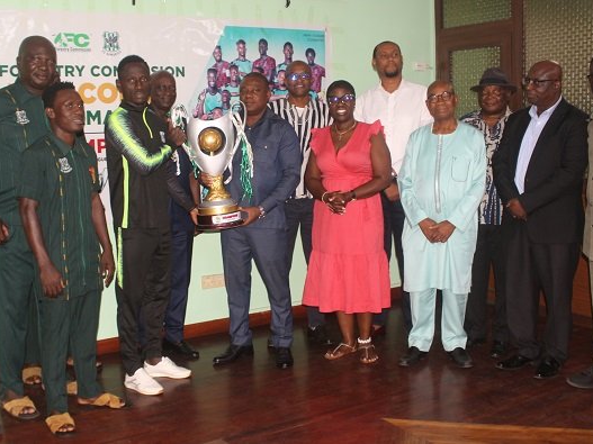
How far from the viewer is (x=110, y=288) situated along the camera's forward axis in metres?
4.79

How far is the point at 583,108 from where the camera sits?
5196 millimetres

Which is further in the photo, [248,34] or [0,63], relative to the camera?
[248,34]

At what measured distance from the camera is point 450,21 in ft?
20.2

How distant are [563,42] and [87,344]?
387 cm

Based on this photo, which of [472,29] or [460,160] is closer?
[460,160]

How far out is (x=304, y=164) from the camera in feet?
15.4

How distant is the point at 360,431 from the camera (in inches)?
136

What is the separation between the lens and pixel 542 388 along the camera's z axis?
13.1 ft

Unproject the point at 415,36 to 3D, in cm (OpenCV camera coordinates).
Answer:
(98, -153, 617)

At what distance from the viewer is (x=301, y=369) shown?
14.2 ft

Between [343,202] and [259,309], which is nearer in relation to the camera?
[343,202]

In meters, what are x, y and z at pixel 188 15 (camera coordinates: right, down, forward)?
(-0.72, -1.39, 4.93)

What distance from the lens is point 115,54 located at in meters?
4.65

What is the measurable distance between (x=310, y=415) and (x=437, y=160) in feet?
5.21

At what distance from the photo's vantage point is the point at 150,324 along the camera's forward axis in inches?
161

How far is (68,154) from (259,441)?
1554mm

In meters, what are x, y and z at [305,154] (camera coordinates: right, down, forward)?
(0.06, -0.43, 4.68)

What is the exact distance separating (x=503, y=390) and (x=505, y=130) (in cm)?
146

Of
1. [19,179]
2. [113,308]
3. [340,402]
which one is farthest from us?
[113,308]

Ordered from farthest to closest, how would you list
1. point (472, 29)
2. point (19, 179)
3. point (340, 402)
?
point (472, 29)
point (340, 402)
point (19, 179)

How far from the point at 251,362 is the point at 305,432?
3.61ft

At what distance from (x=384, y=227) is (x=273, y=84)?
140 cm
